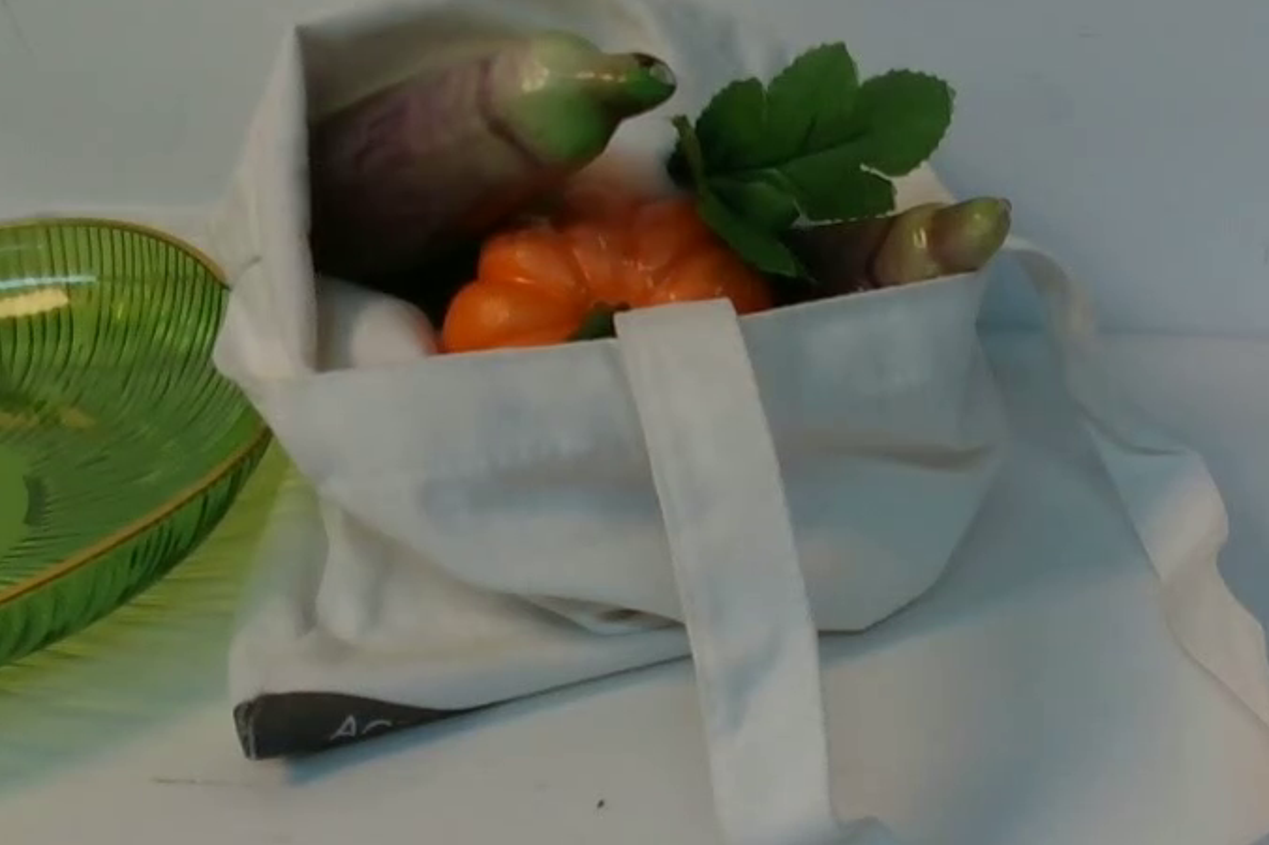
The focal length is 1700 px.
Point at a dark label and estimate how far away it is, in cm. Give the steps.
Pixel: (320, 720)
Edges: (238, 729), (462, 715)
Apparent size = √((462 - 238)² + (729 - 715)²) = 224 px
True size ≈ 4.8 cm
Distance = focal length · true size / apparent size = 1700 · 4.8 / 224 = 36.4 cm
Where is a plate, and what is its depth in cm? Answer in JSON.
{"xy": [130, 549], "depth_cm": 38.2}
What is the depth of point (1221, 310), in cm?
55.4
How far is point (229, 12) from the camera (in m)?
0.513
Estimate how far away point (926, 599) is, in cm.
42.4
